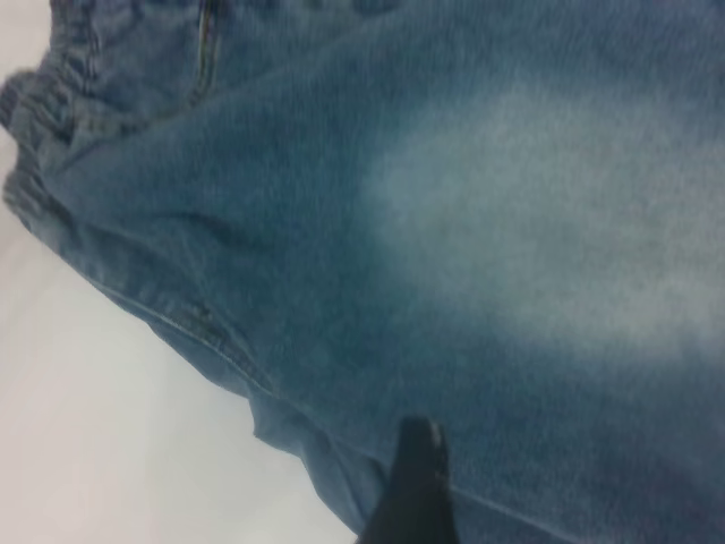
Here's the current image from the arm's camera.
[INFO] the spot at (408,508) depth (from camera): 0.094 m
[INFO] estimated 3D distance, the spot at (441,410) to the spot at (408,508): 0.181 m
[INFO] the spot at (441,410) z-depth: 0.272 m
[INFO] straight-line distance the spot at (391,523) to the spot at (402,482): 0.011 m
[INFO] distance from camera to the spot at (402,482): 0.102 m
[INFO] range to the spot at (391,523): 0.091 m
